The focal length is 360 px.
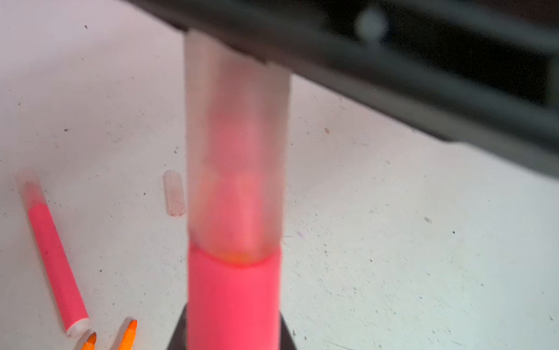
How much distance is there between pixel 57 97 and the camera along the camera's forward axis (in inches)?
13.37

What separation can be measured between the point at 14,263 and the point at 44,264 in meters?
0.023

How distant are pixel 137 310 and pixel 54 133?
17.6 centimetres

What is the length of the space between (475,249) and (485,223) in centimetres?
4.0

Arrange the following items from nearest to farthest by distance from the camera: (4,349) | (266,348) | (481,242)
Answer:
(266,348) < (4,349) < (481,242)

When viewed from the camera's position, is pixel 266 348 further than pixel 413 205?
No

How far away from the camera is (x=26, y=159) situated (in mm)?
295

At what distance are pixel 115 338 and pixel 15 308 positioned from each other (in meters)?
0.072

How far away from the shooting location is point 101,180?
31.1 centimetres

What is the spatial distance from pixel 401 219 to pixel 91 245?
301mm

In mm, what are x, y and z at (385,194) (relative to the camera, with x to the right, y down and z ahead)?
(110, 16, 417)

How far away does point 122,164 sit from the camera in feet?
1.071

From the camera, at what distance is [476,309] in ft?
1.241

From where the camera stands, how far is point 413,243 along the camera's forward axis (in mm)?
396

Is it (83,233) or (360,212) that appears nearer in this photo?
(83,233)

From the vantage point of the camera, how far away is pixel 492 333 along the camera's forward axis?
0.371 metres

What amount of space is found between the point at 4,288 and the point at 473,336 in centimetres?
38.1

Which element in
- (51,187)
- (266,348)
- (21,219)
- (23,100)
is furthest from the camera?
(23,100)

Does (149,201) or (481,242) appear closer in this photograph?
(149,201)

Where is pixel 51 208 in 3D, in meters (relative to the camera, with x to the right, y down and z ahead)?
(-0.190, 0.026, 0.283)

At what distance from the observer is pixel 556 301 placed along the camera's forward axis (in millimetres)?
416

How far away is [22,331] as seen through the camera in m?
0.237

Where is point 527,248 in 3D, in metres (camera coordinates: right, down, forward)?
(0.260, 0.068, 0.445)
